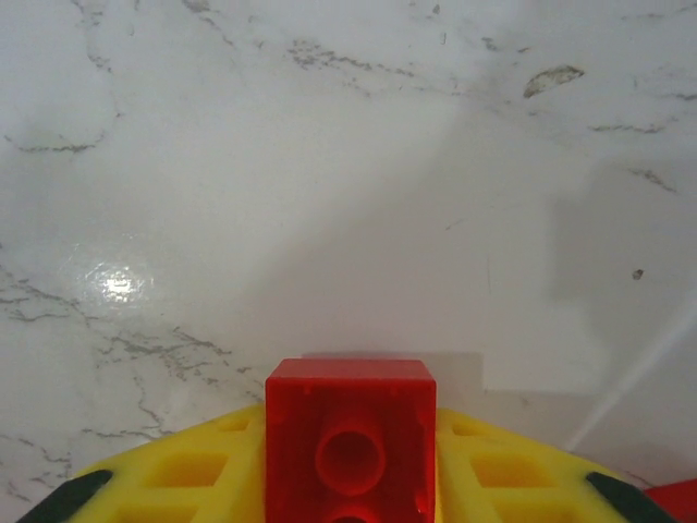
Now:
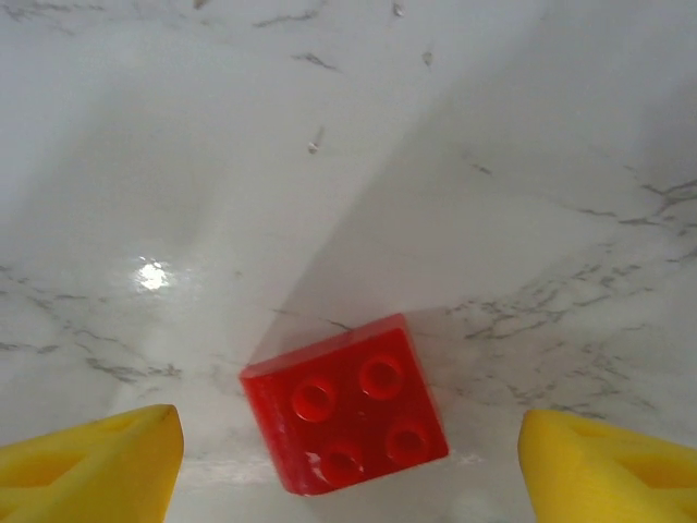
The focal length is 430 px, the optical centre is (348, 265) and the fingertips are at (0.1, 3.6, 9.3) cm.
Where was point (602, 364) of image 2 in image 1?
out of view
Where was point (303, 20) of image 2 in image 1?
[648, 133]
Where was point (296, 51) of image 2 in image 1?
[637, 166]
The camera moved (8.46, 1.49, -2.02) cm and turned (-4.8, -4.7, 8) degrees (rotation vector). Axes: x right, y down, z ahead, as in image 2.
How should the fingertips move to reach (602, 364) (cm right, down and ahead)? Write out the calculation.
In image 1: out of view, so can't triangulate
Estimated depth ≈ 10.9 cm
Right of the camera = (x − centre x) × depth ÷ focal length = (602 − 348) × 10.9 ÷ 430 = 6.4 cm
Down from the camera = (y − centre y) × depth ÷ focal length = (364 − 265) × 10.9 ÷ 430 = 2.5 cm
Offset = (right, down, depth) − fingertips = (6.4, 2.5, 10.9) − (0.1, 3.6, 9.3) = (6.3, -1.1, 1.6) cm
Is that point where the fingertips would close? no
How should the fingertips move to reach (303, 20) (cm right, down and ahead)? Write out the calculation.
In image 1: (648, 133)
Lens distortion: small
Corrected for the turn = (648, 133) rotated by (4.8, 4.7, -8) degrees = (689, 35)
Parallax in x = 689 − 303 = 386 px
Pixels from centre = 689 − 348 = 341 px
Depth = (focal length × move right − pixels from centre × move ahead) ÷ parallax = (430 × 8.46 − 341 × (-2.02)) ÷ 386 = (3637.8 − (-688.82)) ÷ 386 = 4326.62 ÷ 386 = 11.2 cm
Right of the camera = (x − centre x) × depth ÷ focal length = (303 − 348) × 11.2 ÷ 430 = -1.2 cm
Down from the camera = (y − centre y) × depth ÷ focal length = (20 − 265) × 11.2 ÷ 430 = -6.4 cm
Offset = (right, down, depth) − fingertips = (-1.2, -6.4, 11.2) − (0.1, 3.6, 9.3) = (-1.3, -10.0, 1.9) cm
Is that point where the fingertips would close? no
